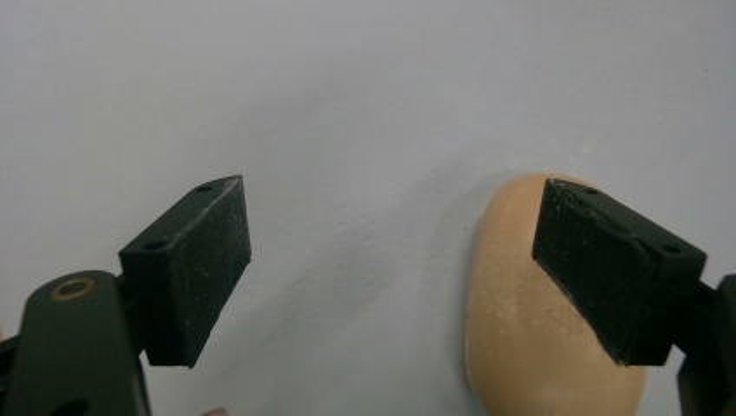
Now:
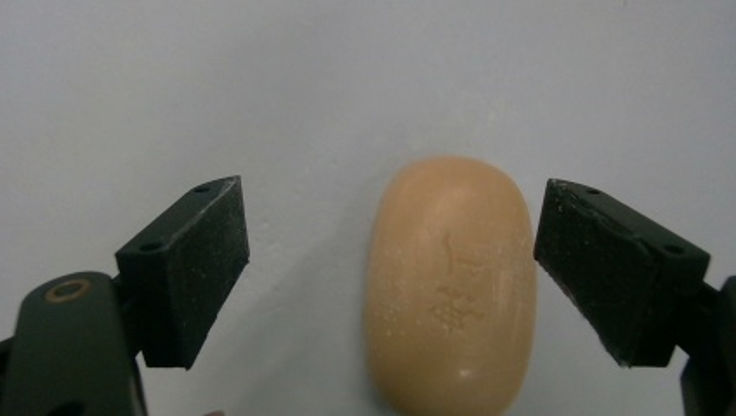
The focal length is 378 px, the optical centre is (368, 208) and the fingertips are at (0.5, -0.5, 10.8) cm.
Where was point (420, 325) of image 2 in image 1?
[538, 325]
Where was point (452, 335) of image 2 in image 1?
[570, 340]
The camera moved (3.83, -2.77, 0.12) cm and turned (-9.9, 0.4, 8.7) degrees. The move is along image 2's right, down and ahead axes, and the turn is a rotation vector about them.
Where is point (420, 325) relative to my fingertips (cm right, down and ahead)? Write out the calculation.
Match in image 1: (538, 325)
Lens distortion: small
With the camera's turn undone = (538, 325) rotated by (9.9, -0.4, -8.7) degrees = (540, 231)
Shift in x = 540 − 420 = 120 px
Pixels from centre = 540 − 368 = 172 px
Depth = (focal length × move right − pixels from centre × move ahead) ÷ shift = (378 × 3.83 − 172 × 0.12) ÷ 120 = (1447.74 − 20.64) ÷ 120 = 1427.1 ÷ 120 = 11.9 cm
Right of the camera = (x − centre x) × depth ÷ focal length = (420 − 368) × 11.9 ÷ 378 = 1.6 cm
Down from the camera = (y − centre y) × depth ÷ focal length = (325 − 208) × 11.9 ÷ 378 = 3.7 cm
Offset = (right, down, depth) − fingertips = (1.6, 3.7, 11.9) − (0.5, -0.5, 10.8) = (1.1, 4.2, 1.1) cm
Would closing now pinch that exact spot? no
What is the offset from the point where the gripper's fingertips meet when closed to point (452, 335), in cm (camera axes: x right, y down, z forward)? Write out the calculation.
Match in image 1: (570, 340)
Lens distortion: small
With the camera's turn undone = (570, 340) rotated by (9.9, -0.4, -8.7) degrees = (571, 240)
Shift in x = 571 − 452 = 119 px
Pixels from centre = 571 − 368 = 203 px
Depth = (focal length × move right − pixels from centre × move ahead) ÷ shift = (378 × 3.83 − 203 × 0.12) ÷ 119 = (1447.74 − 24.36) ÷ 119 = 1423.38 ÷ 119 = 12.0 cm
Right of the camera = (x − centre x) × depth ÷ focal length = (452 − 368) × 12.0 ÷ 378 = 2.7 cm
Down from the camera = (y − centre y) × depth ÷ focal length = (335 − 208) × 12.0 ÷ 378 = 4.0 cm
Offset = (right, down, depth) − fingertips = (2.7, 4.0, 12.0) − (0.5, -0.5, 10.8) = (2.2, 4.5, 1.2) cm
Would closing now pinch that exact spot? no
